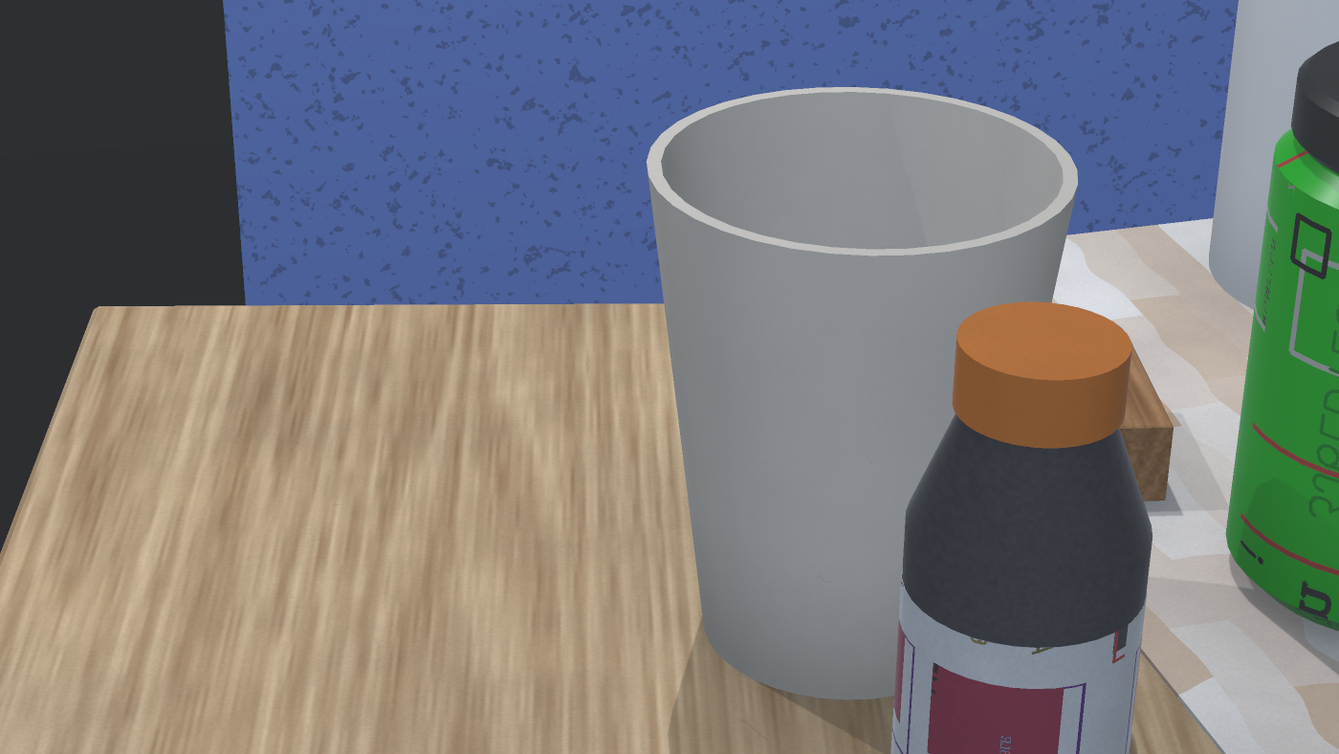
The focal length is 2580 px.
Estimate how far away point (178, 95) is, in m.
2.91
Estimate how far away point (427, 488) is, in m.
0.64
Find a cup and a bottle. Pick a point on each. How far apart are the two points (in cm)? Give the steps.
Cup: at (832, 345), depth ≈ 50.7 cm
Bottle: at (1025, 547), depth ≈ 44.2 cm
Difference in the image plane ≈ 4.6 cm
Depth difference = 50.7 - 44.2 = 6.5 cm
Total distance = √(difference in the image plane² + depth difference²) = √(4.6² + 6.5²) = 8.0 cm
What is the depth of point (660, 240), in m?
0.53
